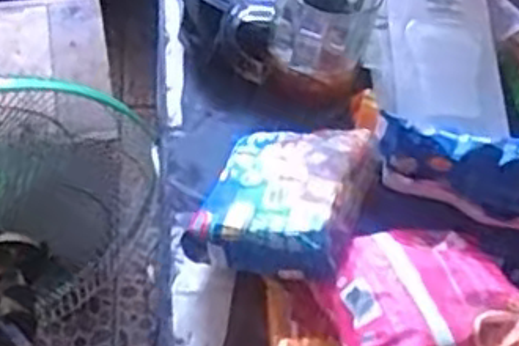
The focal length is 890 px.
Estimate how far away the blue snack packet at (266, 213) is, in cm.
63.9
